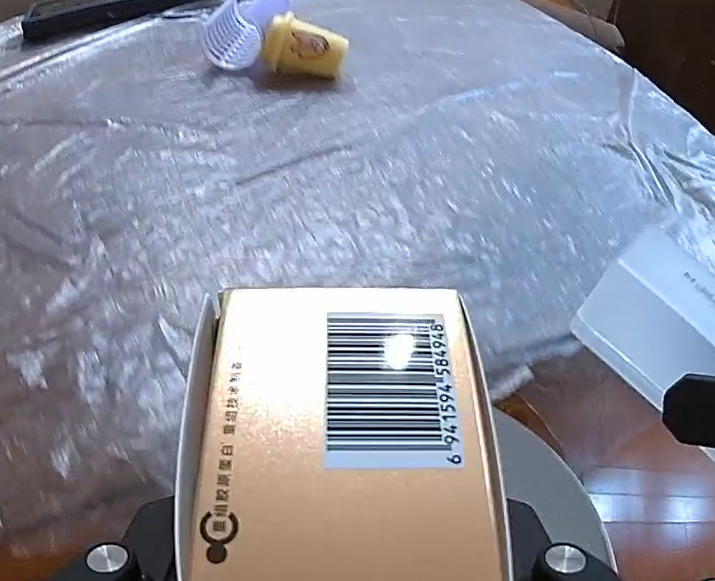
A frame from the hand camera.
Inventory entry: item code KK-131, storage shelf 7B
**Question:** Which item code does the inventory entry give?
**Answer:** The item code given is KK-131.

**Question:** Estimate depth: point (522, 530). Report lengths in cm. Tell me briefly.
**Answer:** Point (522, 530) is at a depth of 8.3 cm.

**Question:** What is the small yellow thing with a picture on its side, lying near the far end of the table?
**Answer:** A toy-like yellow cup or container

**Question:** Compare the depth of point (429, 18) and the spot @ (234, 36); which is closer to the camera? Answer in a sentence.
**Answer:** Checking point (429, 18) against the spot @ (234, 36), the one with less depth is the spot @ (234, 36).

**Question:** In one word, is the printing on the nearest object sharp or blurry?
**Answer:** Sharp

**Question:** I want the one farther from the camera, the barcode label @ (343, 451) or the black flat remote-like bar @ (120, 5). Answer in a sentence.
**Answer:** Comparing the barcode label @ (343, 451) with the black flat remote-like bar @ (120, 5), the object at greater depth is the black flat remote-like bar.

**Question:** What distance is point (141, 125) from the camera at (cm)? Tell me briefly.
**Answer:** Measured from the camera, point (141, 125) is 24.5 cm away.

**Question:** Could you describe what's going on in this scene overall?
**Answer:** A gripper is holding a gold-coloured box with a barcode and Chinese text above a table covered in a shiny, wrinkled plastic sheet. A yellow container, a pale purple slotted item and a long black object lie toward the far end. A white box sits at the right, near a glossy reddish-brown floor.

